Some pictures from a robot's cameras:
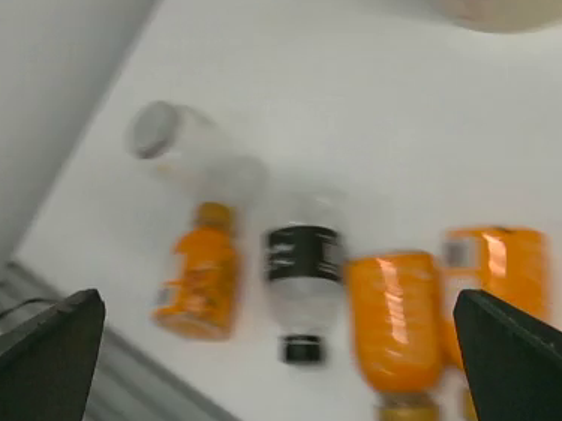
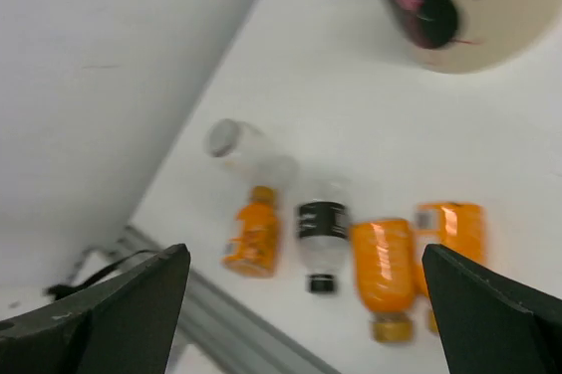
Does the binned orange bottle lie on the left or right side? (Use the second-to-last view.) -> right
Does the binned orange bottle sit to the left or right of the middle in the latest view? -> right
